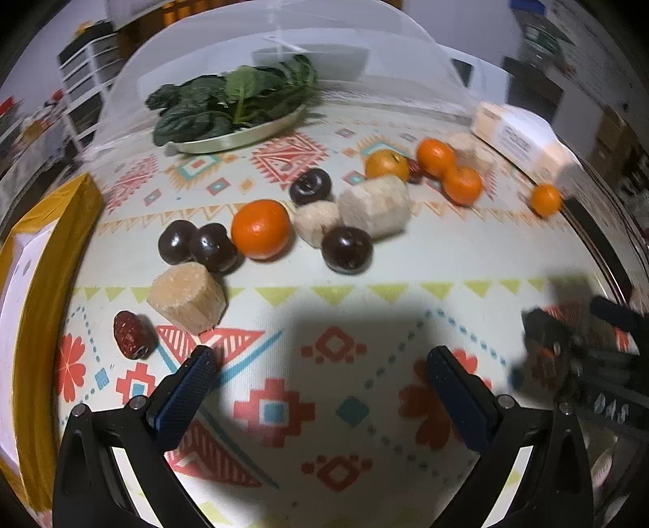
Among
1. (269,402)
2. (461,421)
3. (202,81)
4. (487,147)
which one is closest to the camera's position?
(461,421)

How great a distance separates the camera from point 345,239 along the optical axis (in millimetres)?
123

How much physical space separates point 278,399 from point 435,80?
16.22 inches

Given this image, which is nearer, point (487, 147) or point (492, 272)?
point (492, 272)

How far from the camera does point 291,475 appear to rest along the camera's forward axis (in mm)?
84

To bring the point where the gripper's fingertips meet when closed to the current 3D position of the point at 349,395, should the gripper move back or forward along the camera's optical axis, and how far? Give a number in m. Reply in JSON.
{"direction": "back", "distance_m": 0.025}

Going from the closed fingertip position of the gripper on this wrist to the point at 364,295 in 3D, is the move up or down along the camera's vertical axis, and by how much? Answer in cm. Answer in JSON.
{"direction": "up", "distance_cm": 2.4}

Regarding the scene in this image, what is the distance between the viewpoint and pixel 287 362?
114 millimetres

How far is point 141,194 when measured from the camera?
0.190 m

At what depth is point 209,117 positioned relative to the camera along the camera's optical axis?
0.192 meters

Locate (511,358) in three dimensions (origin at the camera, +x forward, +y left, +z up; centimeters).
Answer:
(10.9, -11.1, -4.8)

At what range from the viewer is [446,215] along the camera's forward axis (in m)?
0.169

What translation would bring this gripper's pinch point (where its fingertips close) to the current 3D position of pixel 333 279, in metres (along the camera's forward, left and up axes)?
(0.008, -0.006, 0.032)

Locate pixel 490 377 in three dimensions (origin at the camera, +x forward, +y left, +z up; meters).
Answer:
(0.105, -0.092, -0.056)

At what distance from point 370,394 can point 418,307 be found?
54mm

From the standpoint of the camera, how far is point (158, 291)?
105 millimetres

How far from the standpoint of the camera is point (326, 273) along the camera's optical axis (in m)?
0.141

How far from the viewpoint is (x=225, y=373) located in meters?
0.110

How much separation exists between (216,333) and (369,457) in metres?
0.098

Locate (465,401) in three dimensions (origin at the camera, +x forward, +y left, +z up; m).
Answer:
(0.069, -0.050, -0.044)

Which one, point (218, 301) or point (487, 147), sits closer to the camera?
point (218, 301)

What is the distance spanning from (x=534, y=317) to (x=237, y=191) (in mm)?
230

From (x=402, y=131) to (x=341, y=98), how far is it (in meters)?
0.112

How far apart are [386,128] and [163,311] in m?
0.283

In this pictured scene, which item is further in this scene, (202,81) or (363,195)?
(202,81)

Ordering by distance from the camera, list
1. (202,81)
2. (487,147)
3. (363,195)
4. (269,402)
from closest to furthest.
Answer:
(269,402) → (363,195) → (202,81) → (487,147)

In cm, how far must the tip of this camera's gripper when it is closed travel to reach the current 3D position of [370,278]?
4.3
